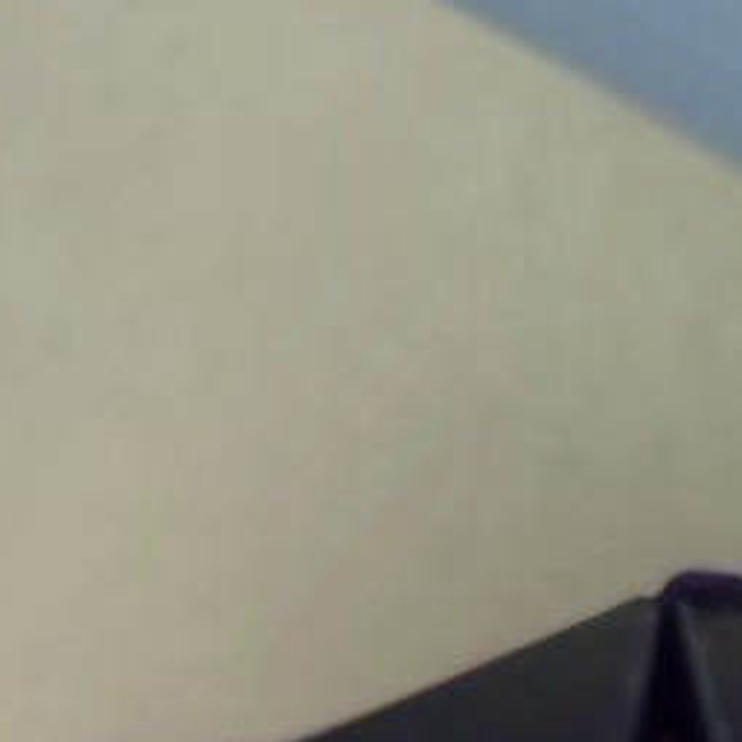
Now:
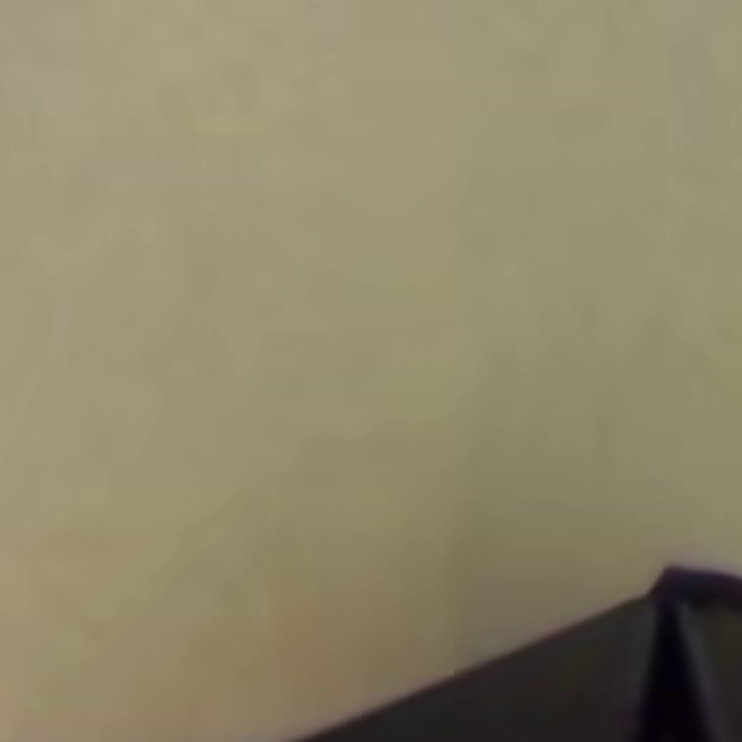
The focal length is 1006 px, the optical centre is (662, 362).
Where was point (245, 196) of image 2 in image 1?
[163, 674]
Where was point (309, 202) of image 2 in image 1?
[216, 674]
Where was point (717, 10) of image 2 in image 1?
[602, 399]
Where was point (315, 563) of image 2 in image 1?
out of view
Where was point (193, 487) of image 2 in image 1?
out of view
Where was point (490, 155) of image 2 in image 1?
[371, 608]
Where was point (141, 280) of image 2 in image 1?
out of view
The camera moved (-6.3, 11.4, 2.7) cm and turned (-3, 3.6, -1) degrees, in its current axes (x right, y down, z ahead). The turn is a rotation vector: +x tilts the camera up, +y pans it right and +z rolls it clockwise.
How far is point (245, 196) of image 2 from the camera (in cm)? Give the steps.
Match in image 1: (163, 674)
Lens distortion: too large to triangulate
Depth ≈ 22.3 cm
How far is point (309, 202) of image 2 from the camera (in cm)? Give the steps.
Match in image 1: (216, 674)
Lens distortion: too large to triangulate
Depth ≈ 23.2 cm
